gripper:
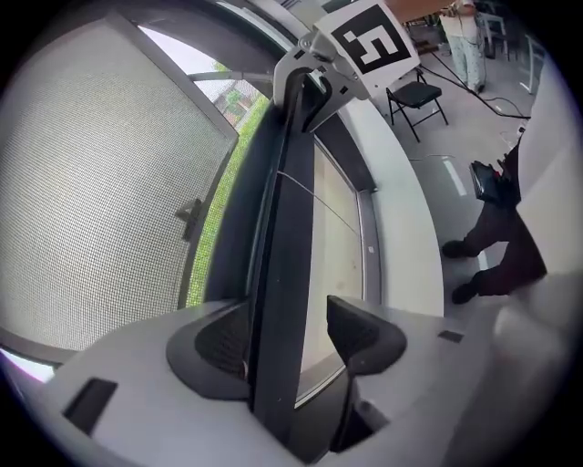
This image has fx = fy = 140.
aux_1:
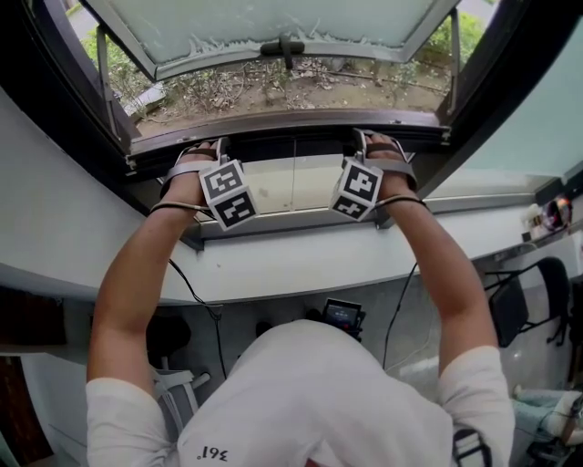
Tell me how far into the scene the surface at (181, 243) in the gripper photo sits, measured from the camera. 12.5 inches
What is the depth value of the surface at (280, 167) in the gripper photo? 4.9 inches
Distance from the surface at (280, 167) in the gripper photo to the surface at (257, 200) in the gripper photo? 1.7 inches
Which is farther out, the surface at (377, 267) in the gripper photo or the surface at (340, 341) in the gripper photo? the surface at (377, 267) in the gripper photo
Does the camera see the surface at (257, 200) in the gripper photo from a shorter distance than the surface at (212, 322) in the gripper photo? no
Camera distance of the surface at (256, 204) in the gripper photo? 4.3 inches
